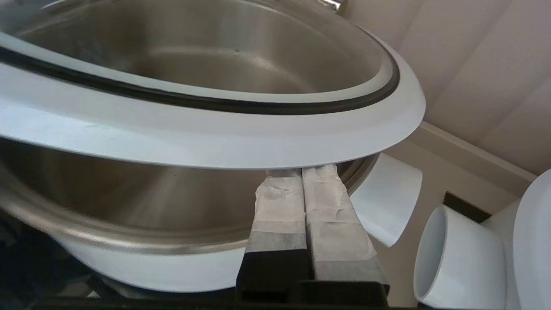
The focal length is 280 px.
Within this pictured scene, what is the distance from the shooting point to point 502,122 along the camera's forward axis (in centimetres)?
35.0

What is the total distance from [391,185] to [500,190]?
10.86 inches

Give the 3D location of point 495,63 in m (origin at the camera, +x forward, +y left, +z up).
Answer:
(0.314, -0.251, 0.107)

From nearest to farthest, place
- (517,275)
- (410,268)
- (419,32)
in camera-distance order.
1. (517,275)
2. (410,268)
3. (419,32)

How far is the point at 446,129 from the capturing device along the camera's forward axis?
0.392m

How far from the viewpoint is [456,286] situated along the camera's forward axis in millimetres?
176

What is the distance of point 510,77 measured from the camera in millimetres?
315

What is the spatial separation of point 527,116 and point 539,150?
2.10 inches

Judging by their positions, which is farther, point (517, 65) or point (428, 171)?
point (428, 171)

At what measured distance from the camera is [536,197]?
0.198 metres

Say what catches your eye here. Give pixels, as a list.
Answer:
- pot (129, 267)

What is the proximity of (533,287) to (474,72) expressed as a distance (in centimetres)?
26.4

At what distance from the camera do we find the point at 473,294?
0.175 metres

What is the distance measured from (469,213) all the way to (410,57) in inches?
8.23

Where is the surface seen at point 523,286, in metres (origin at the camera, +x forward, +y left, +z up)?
(0.160, -0.144, -0.075)

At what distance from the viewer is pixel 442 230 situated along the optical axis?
20.7cm

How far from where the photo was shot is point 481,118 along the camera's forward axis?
1.176 feet

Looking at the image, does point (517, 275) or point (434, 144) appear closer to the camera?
point (517, 275)
